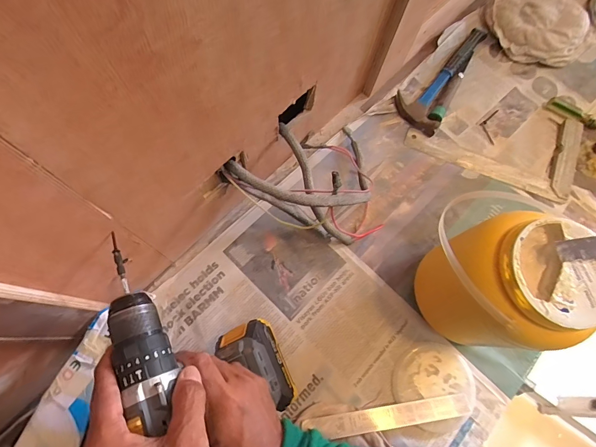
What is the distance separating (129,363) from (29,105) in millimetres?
204

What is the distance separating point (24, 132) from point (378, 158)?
20.35 inches

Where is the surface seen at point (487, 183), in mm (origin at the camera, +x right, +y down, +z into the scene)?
(348, -73, 631)

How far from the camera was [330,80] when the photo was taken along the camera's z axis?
1.638ft

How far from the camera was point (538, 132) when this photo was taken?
634 millimetres

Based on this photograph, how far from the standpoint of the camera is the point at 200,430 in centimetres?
25.4

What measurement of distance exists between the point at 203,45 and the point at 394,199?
1.384 feet

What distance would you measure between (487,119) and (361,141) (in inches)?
10.01

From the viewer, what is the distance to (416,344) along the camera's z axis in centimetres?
52.5

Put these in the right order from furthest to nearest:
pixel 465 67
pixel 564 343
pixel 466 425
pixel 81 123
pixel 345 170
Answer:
pixel 465 67, pixel 345 170, pixel 466 425, pixel 564 343, pixel 81 123

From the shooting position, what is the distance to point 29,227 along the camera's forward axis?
10.35 inches

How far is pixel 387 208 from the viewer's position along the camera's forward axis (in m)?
0.59

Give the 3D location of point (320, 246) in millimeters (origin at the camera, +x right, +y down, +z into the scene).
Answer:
(37, 38, 560)

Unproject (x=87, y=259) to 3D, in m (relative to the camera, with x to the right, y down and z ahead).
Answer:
(-0.213, 0.036, 0.348)

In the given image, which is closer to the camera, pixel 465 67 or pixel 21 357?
pixel 21 357

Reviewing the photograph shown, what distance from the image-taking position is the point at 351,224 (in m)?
0.58

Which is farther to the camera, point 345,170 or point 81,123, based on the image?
point 345,170

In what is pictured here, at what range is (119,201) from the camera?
331 millimetres

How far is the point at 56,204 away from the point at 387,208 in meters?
0.47

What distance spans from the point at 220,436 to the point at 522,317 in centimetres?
31.6

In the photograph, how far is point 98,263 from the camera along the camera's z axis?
0.37m

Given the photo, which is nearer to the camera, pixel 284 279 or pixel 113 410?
pixel 113 410

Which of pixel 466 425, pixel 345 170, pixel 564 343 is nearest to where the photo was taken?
pixel 564 343
